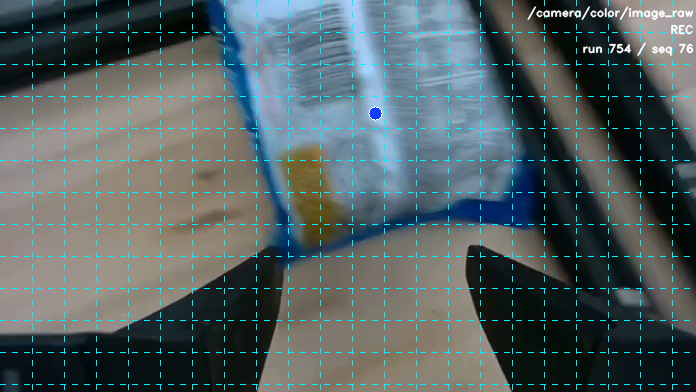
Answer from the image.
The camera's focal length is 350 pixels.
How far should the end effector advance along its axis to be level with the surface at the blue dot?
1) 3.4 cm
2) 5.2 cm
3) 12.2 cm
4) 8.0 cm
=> 1) 3.4 cm
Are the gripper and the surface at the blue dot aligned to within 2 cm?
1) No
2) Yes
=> 1) No
